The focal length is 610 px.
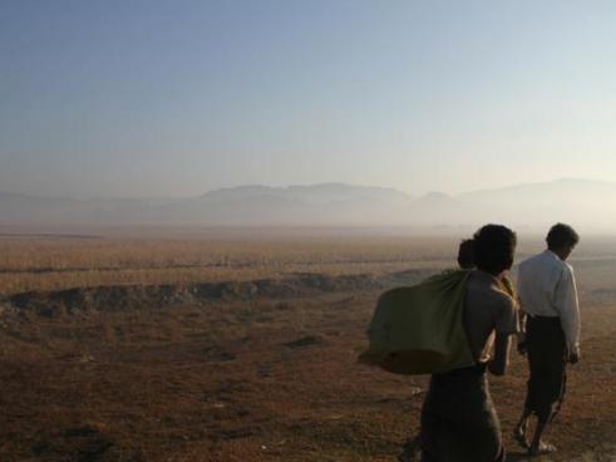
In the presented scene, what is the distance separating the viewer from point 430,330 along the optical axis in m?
3.23

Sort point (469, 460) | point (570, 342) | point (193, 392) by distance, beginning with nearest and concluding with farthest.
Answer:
point (469, 460), point (570, 342), point (193, 392)

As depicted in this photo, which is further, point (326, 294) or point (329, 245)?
point (329, 245)

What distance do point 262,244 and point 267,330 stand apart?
2135 inches

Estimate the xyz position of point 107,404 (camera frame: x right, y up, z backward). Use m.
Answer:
(-3.04, -2.64, -9.36)

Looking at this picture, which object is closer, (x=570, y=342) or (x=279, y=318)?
(x=570, y=342)

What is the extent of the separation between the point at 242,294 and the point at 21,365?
1289 cm

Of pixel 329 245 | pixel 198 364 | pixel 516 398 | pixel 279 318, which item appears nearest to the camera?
pixel 516 398

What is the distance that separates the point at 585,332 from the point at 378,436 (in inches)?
468

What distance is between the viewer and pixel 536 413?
548 centimetres

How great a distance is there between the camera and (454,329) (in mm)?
3315

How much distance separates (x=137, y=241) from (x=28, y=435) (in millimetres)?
73711

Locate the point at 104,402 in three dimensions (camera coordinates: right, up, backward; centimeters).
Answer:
(-314, -265, -955)

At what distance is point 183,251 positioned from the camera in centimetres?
5567

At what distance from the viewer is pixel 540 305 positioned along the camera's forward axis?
17.1 ft

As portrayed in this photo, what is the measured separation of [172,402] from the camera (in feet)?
31.1

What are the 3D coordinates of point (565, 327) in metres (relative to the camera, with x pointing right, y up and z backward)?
(2.18, -0.82, -5.12)

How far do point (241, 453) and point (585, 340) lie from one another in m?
10.6

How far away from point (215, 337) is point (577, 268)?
32426 mm

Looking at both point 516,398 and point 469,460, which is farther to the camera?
point 516,398

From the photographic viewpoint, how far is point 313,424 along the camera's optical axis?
7.12 metres

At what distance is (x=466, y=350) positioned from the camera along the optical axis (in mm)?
3341

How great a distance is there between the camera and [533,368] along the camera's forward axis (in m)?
5.40
